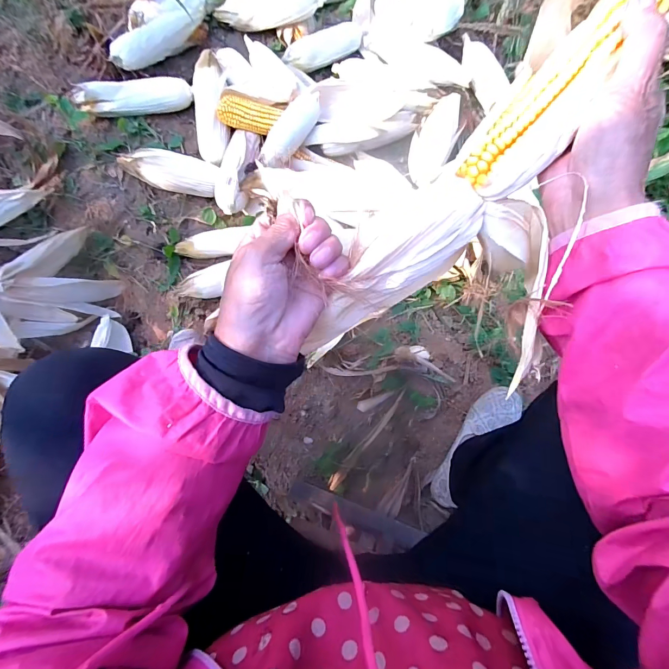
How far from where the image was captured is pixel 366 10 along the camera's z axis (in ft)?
2.610

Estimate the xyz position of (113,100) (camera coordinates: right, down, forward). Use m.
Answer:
(-0.438, -0.465, 0.707)

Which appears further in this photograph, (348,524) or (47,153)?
(47,153)

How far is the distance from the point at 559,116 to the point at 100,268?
30.22 inches

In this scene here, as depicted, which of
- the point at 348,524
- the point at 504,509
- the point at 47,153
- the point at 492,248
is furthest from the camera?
the point at 47,153

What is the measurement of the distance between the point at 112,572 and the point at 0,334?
51.8 cm

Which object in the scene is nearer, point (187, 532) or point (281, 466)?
point (187, 532)

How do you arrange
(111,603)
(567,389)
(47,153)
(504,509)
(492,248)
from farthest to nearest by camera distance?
(47,153) → (504,509) → (492,248) → (567,389) → (111,603)

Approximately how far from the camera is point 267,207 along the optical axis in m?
0.259

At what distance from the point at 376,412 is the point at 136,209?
2.081 ft

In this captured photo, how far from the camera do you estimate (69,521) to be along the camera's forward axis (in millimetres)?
215

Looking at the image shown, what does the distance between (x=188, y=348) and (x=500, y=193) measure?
9.92 inches

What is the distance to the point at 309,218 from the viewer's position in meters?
0.249

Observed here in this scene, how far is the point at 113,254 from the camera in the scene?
2.306 ft

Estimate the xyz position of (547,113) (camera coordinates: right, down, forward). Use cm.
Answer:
(14.3, -14.9, 23.9)

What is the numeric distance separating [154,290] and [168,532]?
22.39 inches

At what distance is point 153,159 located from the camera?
2.218ft

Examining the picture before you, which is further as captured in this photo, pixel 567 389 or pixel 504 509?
pixel 504 509

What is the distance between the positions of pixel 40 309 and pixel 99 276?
116 millimetres

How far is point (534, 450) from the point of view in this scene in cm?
34.6

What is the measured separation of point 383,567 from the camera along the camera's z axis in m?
0.377

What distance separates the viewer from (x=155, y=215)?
0.703m

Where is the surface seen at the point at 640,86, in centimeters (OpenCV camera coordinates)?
(18.3, -14.9, 21.3)
